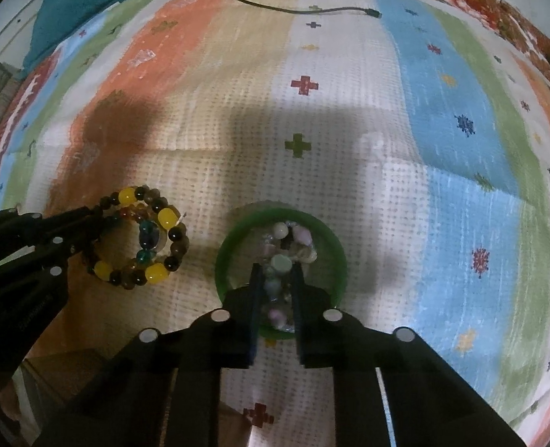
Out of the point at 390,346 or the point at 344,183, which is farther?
the point at 344,183

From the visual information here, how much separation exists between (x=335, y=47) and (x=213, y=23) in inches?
5.69

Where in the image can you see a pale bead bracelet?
[289, 248]

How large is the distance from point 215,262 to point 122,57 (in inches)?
10.89

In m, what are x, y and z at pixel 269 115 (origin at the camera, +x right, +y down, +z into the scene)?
(-0.004, -0.073, 0.148)

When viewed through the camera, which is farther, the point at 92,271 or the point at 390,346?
the point at 92,271

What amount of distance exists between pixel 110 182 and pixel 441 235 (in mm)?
236

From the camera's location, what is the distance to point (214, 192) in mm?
141

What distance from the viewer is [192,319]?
124mm

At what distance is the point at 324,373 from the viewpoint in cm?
11.1

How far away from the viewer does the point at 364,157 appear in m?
0.13

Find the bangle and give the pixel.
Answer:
(226, 256)

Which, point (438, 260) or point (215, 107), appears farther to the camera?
point (215, 107)

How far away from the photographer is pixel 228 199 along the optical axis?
139 mm

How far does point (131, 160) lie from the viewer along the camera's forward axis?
0.15 metres

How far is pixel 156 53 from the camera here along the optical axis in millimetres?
182

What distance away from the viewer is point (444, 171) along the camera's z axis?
0.403 feet

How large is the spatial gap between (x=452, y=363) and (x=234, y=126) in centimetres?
22.3

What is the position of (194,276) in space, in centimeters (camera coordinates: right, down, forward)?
(-4.8, 3.1, 13.1)
